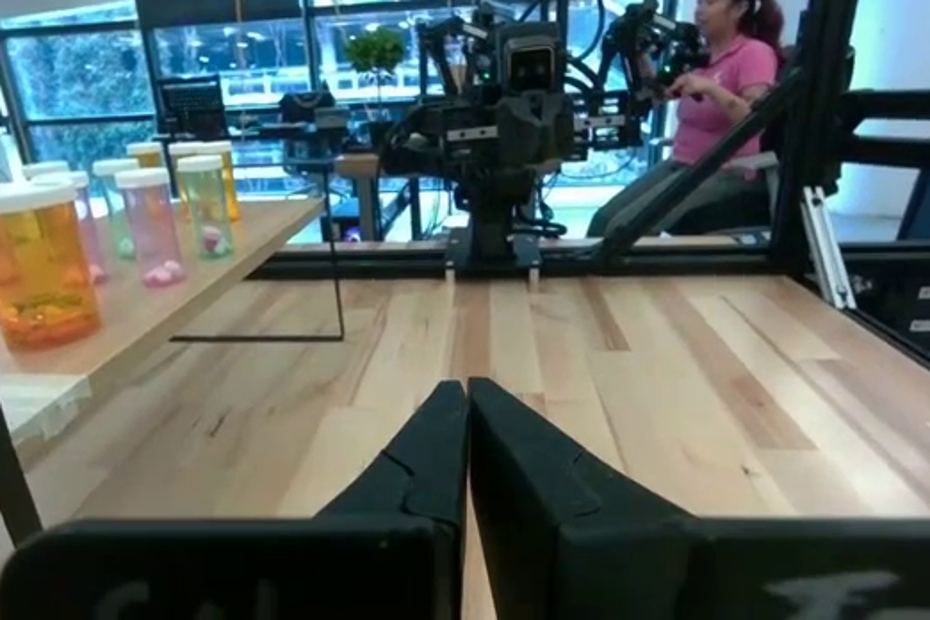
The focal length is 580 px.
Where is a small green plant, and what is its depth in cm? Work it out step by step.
Location: (376, 50)
Opposite edges: (365, 77), (403, 55)
Size in the image = sqrt((403 - 365)^2 + (77 - 55)^2) = 44 px
True size: about 16.3 cm
Distance = focal length * true size / size in the image = 580 * 16.3 / 44 = 214.9 cm
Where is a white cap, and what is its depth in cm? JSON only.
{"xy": [20, 195], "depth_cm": 22.4}
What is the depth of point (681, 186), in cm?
68.8
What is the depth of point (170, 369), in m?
0.55
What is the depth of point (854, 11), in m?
0.61
